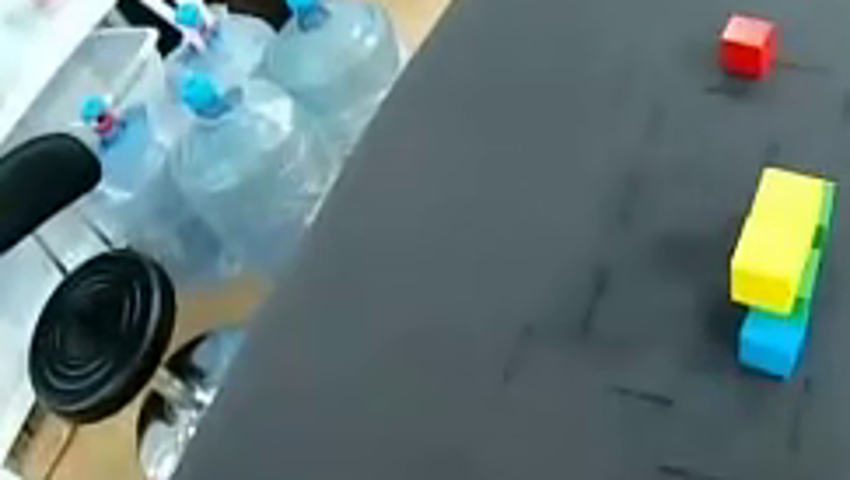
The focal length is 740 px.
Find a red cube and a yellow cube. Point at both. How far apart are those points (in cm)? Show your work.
Red cube: pixel (750, 40), depth: about 47.5 cm
Yellow cube: pixel (774, 250), depth: about 31.7 cm
Difference across the image: about 15.6 cm
Depth difference = 47.5 - 31.7 = 15.8 cm
Total distance = sqrt(difference across the image^2 + depth difference^2) = sqrt(15.6^2 + 15.8^2) = 22.2 cm
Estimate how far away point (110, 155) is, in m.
1.224
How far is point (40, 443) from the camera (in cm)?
139.7
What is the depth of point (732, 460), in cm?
35.7
